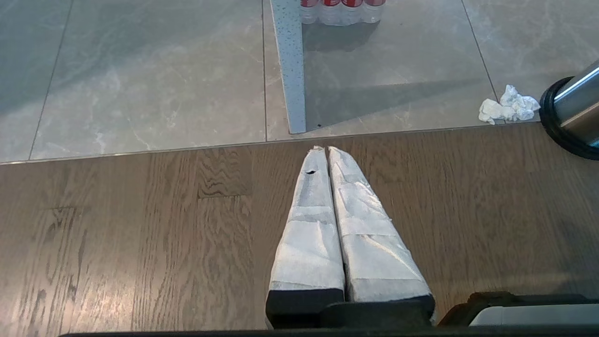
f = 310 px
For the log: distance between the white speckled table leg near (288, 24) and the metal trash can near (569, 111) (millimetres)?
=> 718mm
